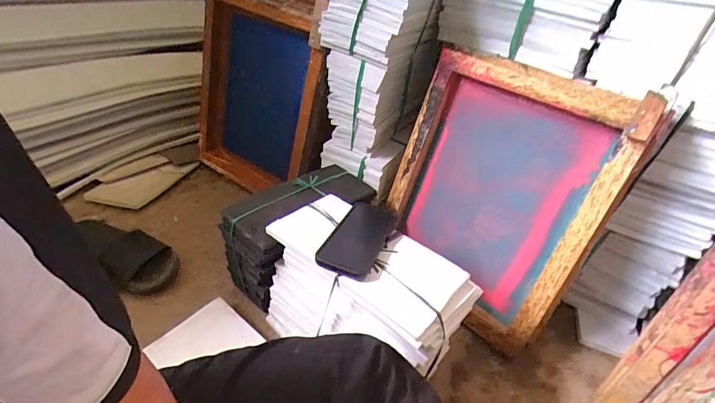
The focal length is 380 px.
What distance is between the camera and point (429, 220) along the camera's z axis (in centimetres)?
78.4

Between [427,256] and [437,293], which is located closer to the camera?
[437,293]

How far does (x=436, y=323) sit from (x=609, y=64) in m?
0.509

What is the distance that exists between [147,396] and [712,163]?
0.788 metres

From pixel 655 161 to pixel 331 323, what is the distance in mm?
576

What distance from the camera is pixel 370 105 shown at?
0.748 metres

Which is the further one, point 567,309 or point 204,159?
point 204,159

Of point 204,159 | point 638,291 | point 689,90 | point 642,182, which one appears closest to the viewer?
point 689,90

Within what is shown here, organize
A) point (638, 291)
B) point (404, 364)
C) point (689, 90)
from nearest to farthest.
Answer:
point (404, 364), point (689, 90), point (638, 291)

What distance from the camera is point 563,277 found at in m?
0.635

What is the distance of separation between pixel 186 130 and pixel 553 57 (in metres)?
0.940

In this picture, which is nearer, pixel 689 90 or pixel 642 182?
pixel 689 90

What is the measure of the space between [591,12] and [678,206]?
344mm

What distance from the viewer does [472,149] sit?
0.719 metres

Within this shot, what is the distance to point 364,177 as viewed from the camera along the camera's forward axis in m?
0.837

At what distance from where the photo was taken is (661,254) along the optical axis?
66.3 cm

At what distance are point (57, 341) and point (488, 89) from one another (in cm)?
65.3

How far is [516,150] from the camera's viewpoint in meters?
0.671

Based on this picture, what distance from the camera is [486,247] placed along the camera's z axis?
74.0 centimetres

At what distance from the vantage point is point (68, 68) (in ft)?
3.477

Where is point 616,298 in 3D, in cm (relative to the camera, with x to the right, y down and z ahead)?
(51.1, 19.1, 75.8)

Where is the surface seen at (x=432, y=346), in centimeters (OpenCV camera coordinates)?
(9.8, 18.9, 50.1)

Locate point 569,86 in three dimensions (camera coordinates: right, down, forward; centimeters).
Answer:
(32.9, -17.8, 59.5)
